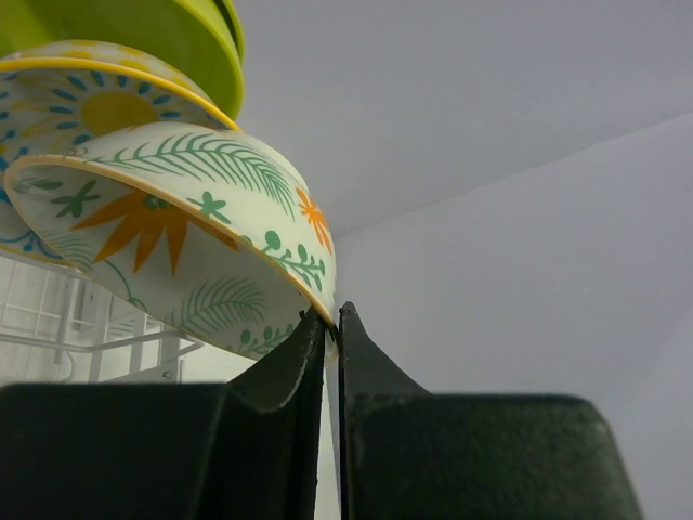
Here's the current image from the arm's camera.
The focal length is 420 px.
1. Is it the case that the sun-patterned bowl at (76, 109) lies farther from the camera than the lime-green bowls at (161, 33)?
No
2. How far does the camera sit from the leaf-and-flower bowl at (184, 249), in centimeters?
18.1cm
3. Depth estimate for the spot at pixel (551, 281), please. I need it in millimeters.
809mm
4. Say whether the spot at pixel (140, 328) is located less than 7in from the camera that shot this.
No
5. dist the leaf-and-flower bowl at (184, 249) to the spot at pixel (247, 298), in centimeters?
3.4cm
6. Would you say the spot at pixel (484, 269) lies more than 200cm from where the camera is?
No
